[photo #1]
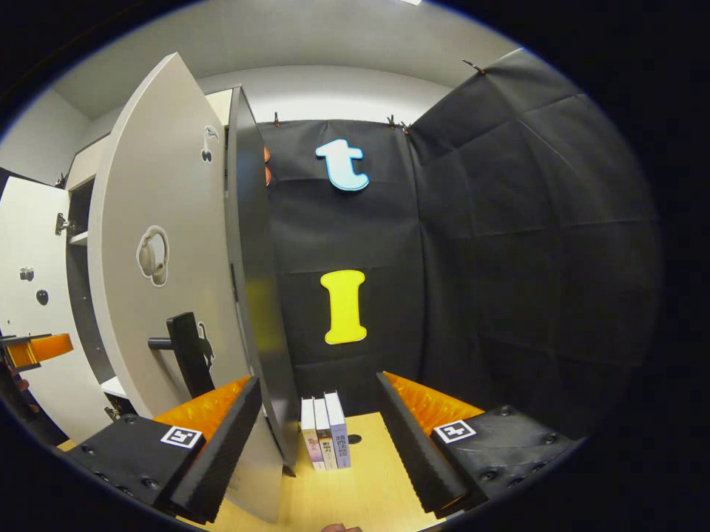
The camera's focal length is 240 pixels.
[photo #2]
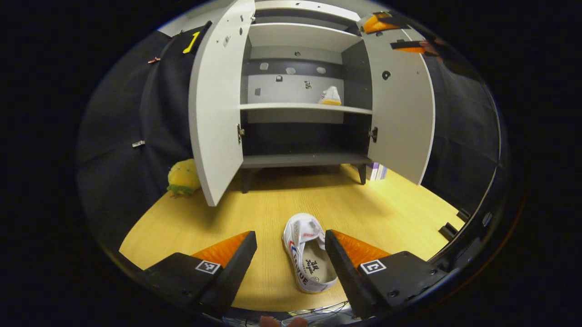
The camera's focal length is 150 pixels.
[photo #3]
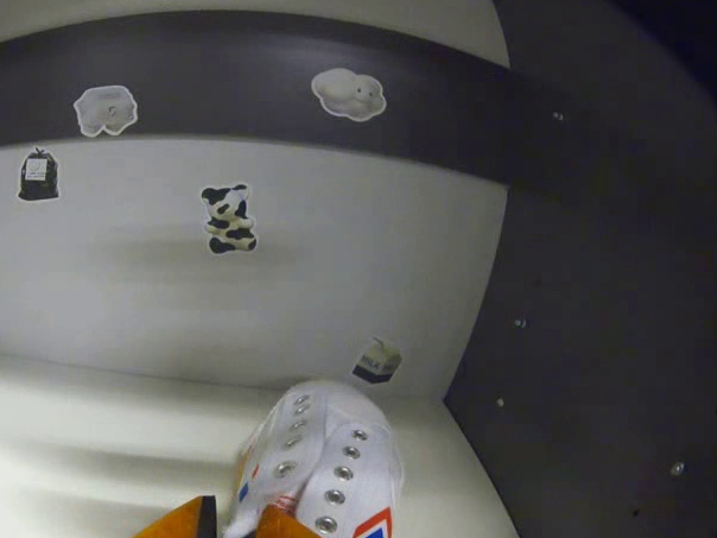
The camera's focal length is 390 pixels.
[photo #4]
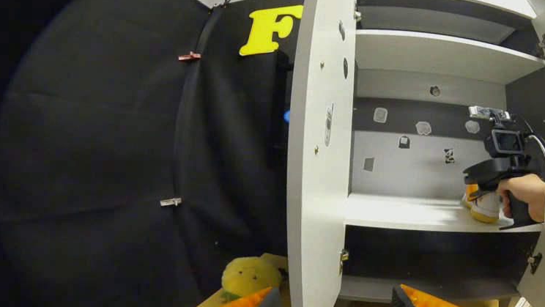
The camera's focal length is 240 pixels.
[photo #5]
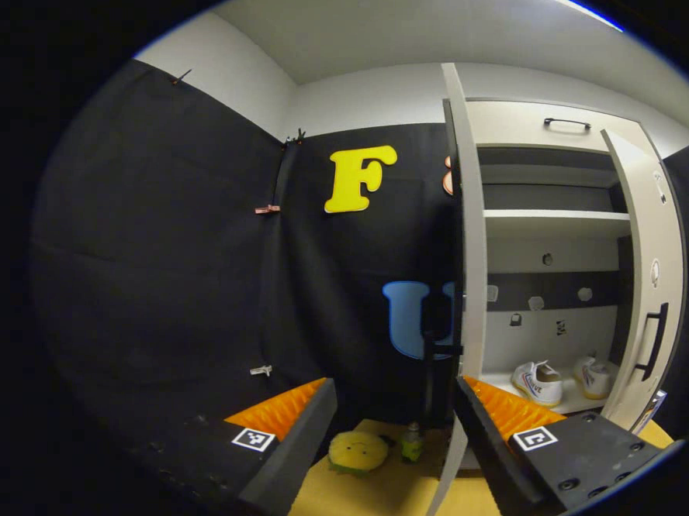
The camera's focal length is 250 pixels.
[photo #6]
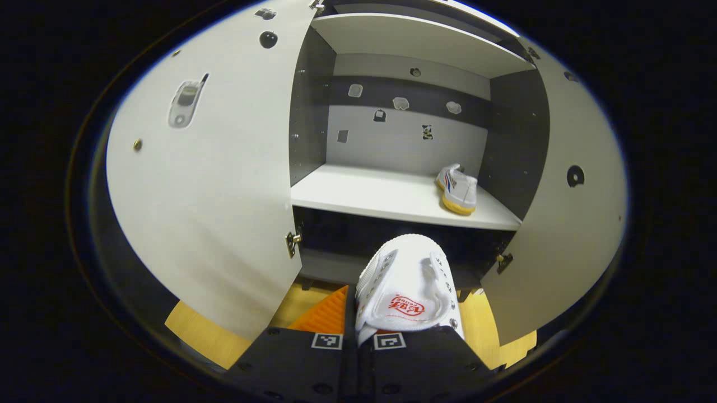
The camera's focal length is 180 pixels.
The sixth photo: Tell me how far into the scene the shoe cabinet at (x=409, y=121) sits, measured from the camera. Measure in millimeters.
The shoe cabinet at (x=409, y=121) sits about 445 mm away.

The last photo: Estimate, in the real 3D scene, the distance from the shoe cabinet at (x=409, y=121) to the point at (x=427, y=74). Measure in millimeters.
That's roughly 187 mm.

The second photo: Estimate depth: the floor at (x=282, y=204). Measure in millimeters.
431 mm.

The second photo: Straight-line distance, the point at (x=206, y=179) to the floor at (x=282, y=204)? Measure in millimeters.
It's about 279 mm.

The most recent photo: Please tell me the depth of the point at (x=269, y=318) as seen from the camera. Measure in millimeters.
229 mm from the camera.

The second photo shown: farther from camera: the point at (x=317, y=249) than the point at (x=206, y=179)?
Yep.

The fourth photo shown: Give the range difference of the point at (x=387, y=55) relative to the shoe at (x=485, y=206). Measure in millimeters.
by 209 mm

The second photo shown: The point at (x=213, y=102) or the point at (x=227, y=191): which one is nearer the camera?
The closer one is the point at (x=213, y=102).

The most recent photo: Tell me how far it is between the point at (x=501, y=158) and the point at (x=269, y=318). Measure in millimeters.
I'd say 661 mm.

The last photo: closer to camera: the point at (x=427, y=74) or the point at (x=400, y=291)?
The nearer one is the point at (x=400, y=291).

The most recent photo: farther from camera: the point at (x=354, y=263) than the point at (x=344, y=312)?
Yep.

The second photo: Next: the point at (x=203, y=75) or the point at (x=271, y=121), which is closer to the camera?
Looks like the point at (x=203, y=75).

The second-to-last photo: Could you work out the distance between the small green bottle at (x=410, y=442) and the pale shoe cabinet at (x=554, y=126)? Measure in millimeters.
Around 986 mm.

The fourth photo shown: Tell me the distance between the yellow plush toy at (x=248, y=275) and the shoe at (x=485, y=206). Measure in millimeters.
635 mm

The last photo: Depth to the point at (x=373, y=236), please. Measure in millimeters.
The camera is 493 mm from the point at (x=373, y=236).

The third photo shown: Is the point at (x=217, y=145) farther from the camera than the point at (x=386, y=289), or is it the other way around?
That would be the point at (x=386, y=289).

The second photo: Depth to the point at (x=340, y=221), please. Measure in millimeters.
350 mm from the camera.

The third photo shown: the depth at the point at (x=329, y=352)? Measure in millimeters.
291 mm.

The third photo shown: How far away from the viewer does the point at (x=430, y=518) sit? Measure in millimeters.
That's 182 mm.

